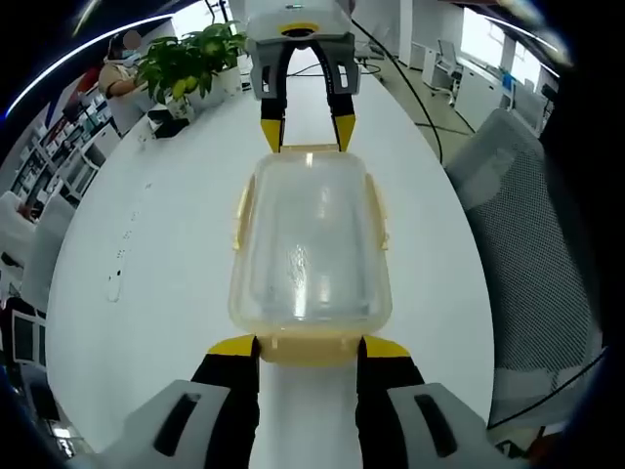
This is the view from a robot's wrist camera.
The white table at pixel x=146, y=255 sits 26.0 cm from the camera.
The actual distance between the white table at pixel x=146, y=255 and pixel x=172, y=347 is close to 15.9 cm.
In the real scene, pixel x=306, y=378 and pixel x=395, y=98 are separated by 295.0 cm, point to point.
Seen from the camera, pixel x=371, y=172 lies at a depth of 29.4 cm.
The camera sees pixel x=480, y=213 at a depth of 26.0 cm.
